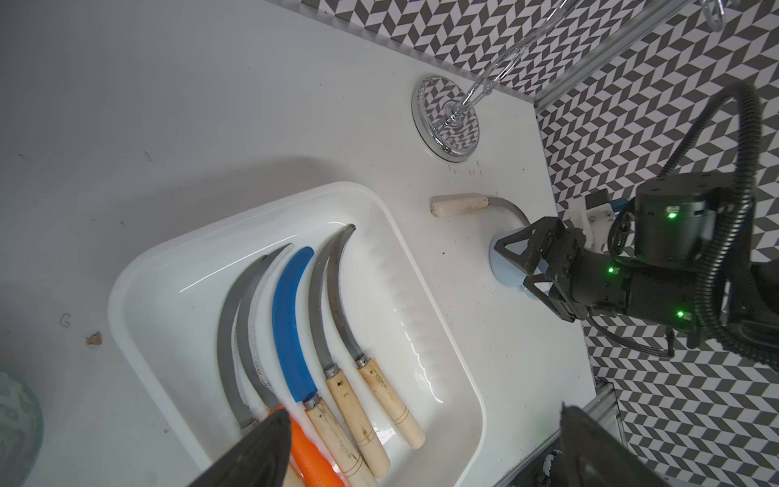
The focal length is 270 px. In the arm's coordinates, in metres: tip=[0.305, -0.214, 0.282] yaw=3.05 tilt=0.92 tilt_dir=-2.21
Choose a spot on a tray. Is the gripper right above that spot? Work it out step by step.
Tray: pixel (421, 319)
Spot straight below the gripper: (279, 363)
Error right in the image ≈ 0.172 m
Error up in the image ≈ 0.048 m
Image right, in the arm's axes = (cos(yaw), sin(yaw)) = (cos(3.05), sin(3.05)) = (-0.996, 0.091)
Image up, in the arm's axes = (-sin(yaw), cos(yaw)) = (-0.091, -0.996)
Move = error right * image right + error up * image up = 0.172 * (-0.996, 0.091) + 0.048 * (-0.091, -0.996) = (-0.176, -0.032) m
New position = tip + move = (0.305, -0.214) + (-0.176, -0.032) = (0.129, -0.246) m
Length of the move = sqrt((-0.176)^2 + (-0.032)^2) = 0.179 m
Lined up (within 0.02 m)? 0.179 >= 0.02, so no
